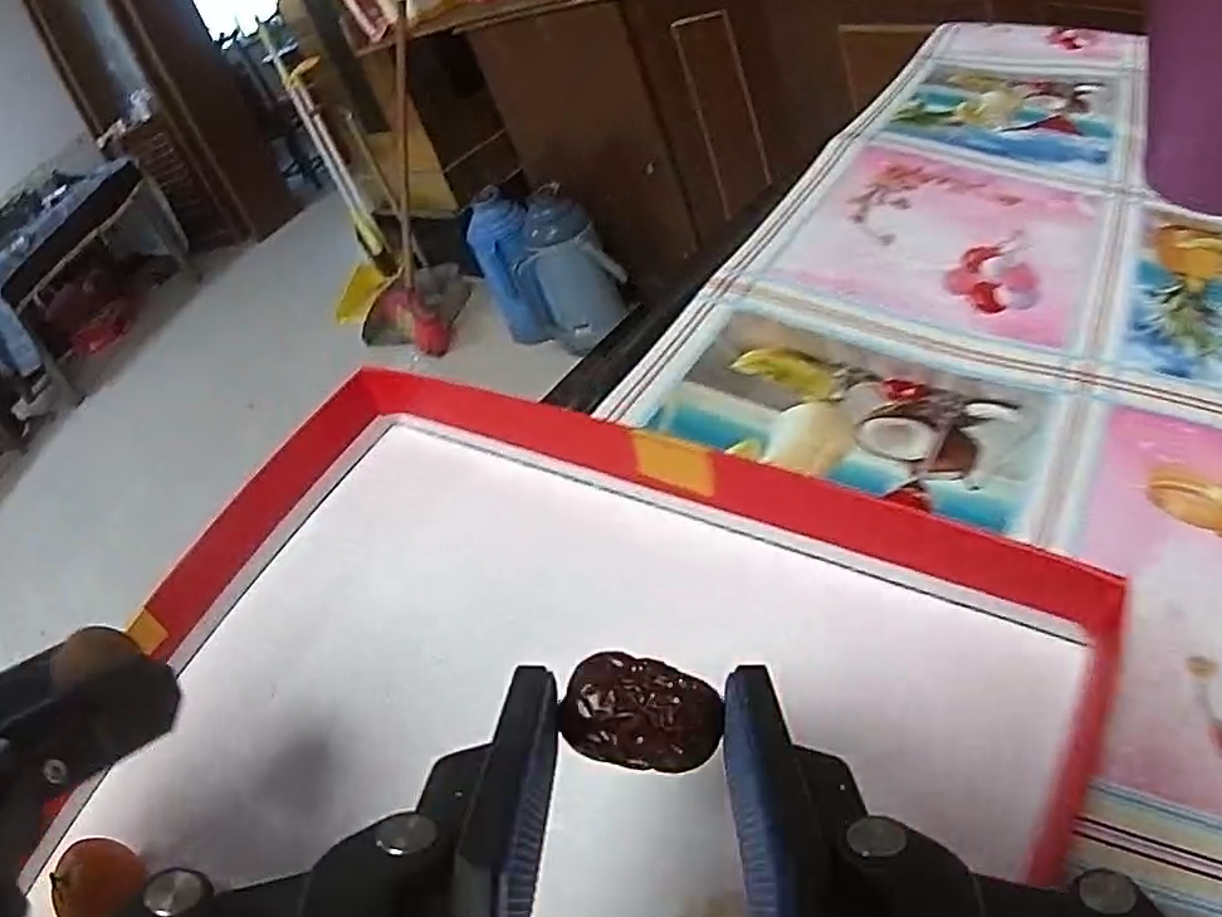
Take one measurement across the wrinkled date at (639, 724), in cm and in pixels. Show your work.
Physical span ≈ 1.8 cm
Edges: (629, 770), (655, 659)
Span in the image = √((655 - 629)² + (770 - 659)²) = 114 px
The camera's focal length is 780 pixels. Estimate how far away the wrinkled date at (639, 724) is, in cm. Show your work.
Depth = focal length × physical span / span in the image = 780 × 1.8 / 114 = 12.3 cm
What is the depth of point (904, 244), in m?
0.305
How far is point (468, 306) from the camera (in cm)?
202.7
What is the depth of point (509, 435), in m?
0.255
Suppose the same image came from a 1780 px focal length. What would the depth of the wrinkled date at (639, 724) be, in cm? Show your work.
Depth = focal length × physical span / span in the image = 1780 × 1.8 / 114 = 28.1 cm
